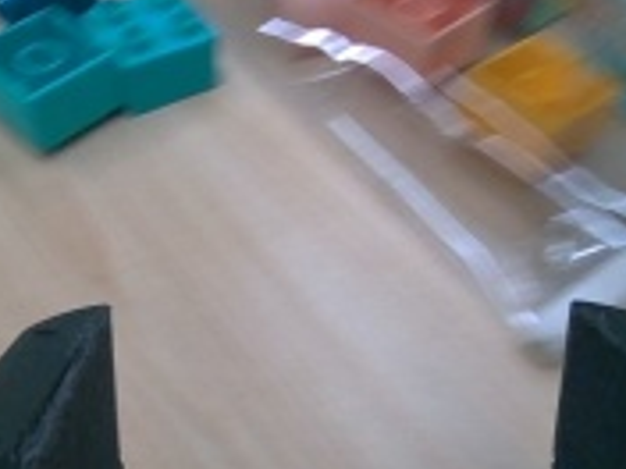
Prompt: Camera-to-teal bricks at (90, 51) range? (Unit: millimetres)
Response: About 228mm

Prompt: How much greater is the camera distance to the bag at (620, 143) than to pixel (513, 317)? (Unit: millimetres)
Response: About 45mm

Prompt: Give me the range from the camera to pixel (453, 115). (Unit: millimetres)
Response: About 247mm

